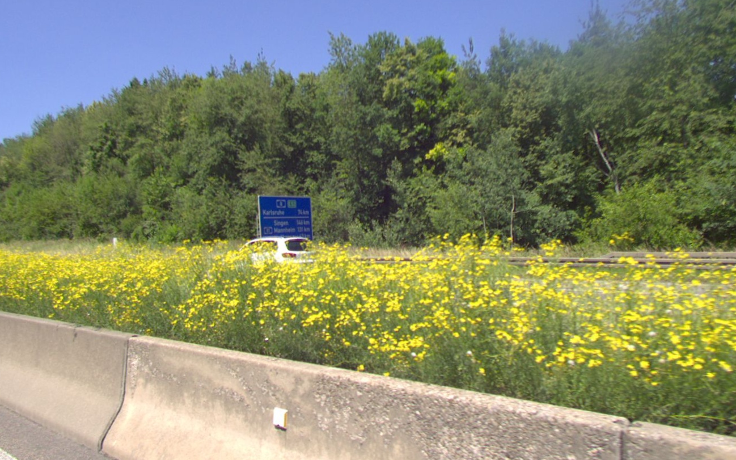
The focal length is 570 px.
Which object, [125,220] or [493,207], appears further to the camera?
[125,220]

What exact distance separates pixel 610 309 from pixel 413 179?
4130cm

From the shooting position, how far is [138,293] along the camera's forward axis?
15.6ft

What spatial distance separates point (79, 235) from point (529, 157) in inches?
1960

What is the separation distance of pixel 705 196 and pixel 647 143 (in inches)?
212

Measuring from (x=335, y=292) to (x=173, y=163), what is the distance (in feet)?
201

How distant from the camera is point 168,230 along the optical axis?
2089 inches

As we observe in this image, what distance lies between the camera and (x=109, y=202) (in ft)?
186

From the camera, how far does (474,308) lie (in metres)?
3.12

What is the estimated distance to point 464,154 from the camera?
4068cm

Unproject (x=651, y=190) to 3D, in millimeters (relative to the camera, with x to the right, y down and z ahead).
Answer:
(12855, -1718, 26786)

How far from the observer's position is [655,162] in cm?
3011

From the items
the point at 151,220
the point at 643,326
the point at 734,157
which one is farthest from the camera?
the point at 151,220

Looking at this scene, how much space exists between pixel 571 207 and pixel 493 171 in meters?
6.95

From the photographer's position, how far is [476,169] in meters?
35.5

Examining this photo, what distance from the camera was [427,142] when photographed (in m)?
43.8

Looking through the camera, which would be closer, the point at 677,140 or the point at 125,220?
the point at 677,140

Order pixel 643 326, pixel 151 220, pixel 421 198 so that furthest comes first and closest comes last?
pixel 151 220, pixel 421 198, pixel 643 326

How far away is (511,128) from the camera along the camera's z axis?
39.0 meters

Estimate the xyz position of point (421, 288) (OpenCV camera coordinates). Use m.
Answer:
(0.32, 0.35, 3.47)

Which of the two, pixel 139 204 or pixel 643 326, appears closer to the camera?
pixel 643 326

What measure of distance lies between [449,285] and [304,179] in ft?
172

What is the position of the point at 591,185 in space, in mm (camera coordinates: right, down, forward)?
(13891, -2702, 36506)
